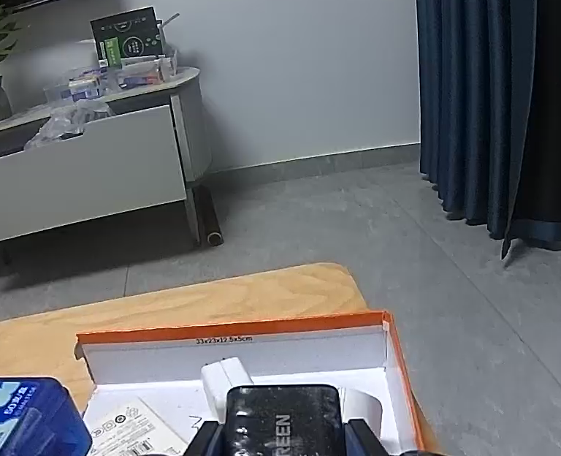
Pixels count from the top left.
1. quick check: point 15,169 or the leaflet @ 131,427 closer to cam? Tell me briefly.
Looks like the leaflet @ 131,427.
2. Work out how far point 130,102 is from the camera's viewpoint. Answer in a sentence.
That's 1.26 m.
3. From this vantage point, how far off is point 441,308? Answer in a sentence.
It's 1.09 m away.
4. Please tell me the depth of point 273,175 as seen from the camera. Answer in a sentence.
It's about 1.80 m away.
